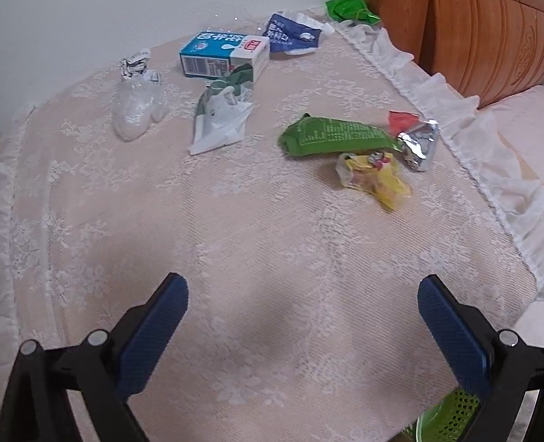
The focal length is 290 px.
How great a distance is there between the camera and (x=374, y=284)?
8.43 inches

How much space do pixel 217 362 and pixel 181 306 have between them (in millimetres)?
113

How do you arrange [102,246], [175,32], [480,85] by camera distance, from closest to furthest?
[102,246], [175,32], [480,85]

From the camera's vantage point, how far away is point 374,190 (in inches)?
9.68

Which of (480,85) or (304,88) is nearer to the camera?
(304,88)

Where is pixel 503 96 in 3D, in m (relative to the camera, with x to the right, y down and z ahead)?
(0.892, -0.474, 0.756)

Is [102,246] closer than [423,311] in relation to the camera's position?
No

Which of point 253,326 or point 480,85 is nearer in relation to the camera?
point 253,326

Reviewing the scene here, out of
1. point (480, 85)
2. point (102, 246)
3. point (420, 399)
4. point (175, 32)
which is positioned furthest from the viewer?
point (480, 85)

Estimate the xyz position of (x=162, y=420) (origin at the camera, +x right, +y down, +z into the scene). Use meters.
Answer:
(-0.089, 0.155, 0.171)

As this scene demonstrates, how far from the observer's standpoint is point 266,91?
32.5cm

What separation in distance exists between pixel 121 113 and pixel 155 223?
5.49 inches

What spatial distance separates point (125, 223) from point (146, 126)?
12.0 cm

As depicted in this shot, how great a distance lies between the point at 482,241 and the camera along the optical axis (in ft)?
0.724

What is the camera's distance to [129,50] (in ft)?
1.223

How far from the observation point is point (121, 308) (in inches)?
8.39

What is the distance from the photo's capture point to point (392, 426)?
16.0 centimetres

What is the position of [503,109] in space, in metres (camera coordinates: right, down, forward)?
(0.863, -0.410, 0.749)

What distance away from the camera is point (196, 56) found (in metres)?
0.309

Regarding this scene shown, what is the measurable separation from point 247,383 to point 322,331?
7.0 centimetres

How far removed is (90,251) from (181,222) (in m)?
0.101

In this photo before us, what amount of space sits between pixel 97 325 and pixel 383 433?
0.809 ft

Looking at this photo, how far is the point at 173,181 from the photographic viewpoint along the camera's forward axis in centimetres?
26.9
